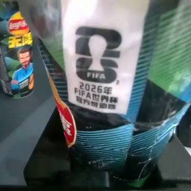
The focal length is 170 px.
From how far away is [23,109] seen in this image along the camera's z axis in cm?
35.3

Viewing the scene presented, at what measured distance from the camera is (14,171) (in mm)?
252

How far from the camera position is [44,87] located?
41.8cm

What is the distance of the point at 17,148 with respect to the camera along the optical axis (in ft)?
0.928

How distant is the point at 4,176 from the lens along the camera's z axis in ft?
0.797

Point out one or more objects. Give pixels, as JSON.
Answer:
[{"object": "held can", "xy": [120, 91]}]

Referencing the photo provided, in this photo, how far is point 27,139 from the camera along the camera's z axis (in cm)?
30.0

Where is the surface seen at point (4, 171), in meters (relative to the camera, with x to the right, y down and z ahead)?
(-0.136, 0.114, 0.249)

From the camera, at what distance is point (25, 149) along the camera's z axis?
11.15 inches

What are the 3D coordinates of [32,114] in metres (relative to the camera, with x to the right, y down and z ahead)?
(-0.129, 0.039, 0.349)

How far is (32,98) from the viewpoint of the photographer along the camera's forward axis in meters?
0.384
